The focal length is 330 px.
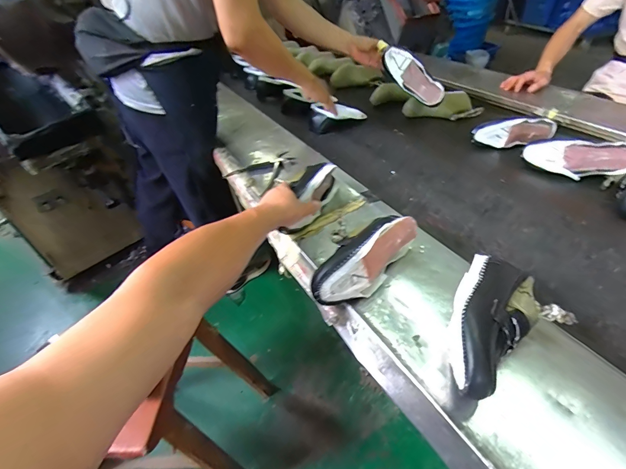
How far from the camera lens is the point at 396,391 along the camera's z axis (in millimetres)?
447

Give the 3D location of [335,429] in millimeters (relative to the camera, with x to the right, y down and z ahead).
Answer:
(70, 597, 994)

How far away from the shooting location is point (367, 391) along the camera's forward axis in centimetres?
110.4

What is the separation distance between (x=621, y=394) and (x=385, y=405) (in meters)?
0.78

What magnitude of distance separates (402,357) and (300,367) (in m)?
0.80

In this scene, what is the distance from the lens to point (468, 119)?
107.8 cm

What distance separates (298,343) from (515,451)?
948mm

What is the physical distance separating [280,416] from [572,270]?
93.6 cm

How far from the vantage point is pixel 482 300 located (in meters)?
0.42

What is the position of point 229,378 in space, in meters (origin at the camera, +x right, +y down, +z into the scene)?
(-0.288, 0.494, 1.122)

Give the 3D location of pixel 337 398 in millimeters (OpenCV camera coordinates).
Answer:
(80, 538, 1068)

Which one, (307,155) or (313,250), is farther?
(307,155)

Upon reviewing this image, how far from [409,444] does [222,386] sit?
0.63 meters

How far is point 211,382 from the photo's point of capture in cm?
111.9

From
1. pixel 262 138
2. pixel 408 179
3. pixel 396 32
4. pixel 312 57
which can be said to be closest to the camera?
pixel 408 179

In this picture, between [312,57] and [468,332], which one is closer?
[468,332]

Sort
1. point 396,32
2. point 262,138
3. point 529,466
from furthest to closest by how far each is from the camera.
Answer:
point 396,32
point 262,138
point 529,466

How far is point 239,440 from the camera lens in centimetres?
109.4

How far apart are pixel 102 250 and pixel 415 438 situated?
1.40 metres

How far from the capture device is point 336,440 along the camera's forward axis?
3.191 feet

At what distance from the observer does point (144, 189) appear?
1177 mm

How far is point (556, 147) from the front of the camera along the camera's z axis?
2.593ft

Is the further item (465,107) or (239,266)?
(465,107)
